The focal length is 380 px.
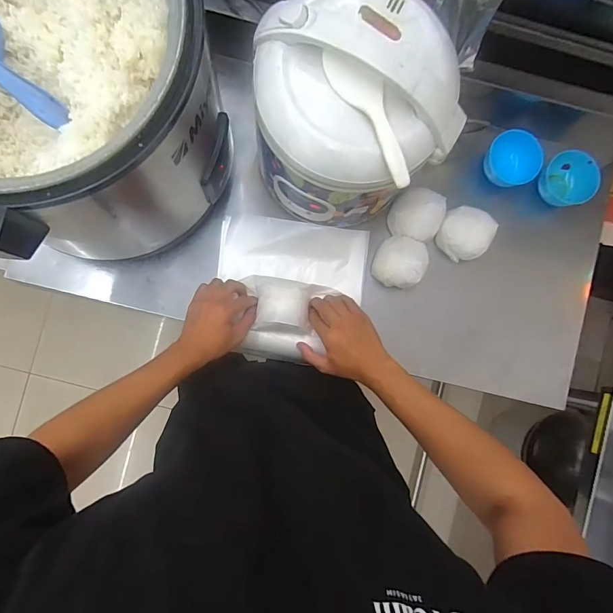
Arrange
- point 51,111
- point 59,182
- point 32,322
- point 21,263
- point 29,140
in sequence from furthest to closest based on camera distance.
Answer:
point 32,322 > point 21,263 > point 29,140 > point 51,111 > point 59,182

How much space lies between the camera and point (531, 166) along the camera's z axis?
67.8 cm

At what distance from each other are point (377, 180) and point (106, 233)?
1.458ft

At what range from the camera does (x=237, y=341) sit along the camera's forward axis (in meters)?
0.606

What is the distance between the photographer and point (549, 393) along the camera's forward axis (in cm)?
69.9

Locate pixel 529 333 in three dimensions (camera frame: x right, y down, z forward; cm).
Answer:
(41.4, 5.3, 73.3)

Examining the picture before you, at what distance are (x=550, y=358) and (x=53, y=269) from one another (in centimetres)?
89.6

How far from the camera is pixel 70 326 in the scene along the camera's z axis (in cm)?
138.6

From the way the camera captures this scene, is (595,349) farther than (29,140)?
Yes

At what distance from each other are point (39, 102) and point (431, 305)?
0.622 meters

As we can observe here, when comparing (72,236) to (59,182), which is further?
(72,236)

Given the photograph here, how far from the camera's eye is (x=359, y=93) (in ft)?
1.500

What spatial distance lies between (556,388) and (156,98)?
0.756m

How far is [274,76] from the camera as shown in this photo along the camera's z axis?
17.91 inches

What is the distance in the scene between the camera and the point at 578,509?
698 mm

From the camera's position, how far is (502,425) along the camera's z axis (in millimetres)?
1445

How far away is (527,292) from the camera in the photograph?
746 mm

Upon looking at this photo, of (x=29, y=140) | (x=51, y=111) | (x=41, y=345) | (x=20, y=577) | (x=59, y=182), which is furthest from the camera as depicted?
(x=41, y=345)

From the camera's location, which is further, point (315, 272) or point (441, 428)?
point (315, 272)

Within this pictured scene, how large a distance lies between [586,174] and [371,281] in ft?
1.323

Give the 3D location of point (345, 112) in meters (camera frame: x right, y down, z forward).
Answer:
(0.043, -0.221, 0.453)

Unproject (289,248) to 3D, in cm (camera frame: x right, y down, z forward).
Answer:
(-3.1, -9.7, 66.3)

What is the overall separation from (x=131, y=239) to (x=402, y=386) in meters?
0.481
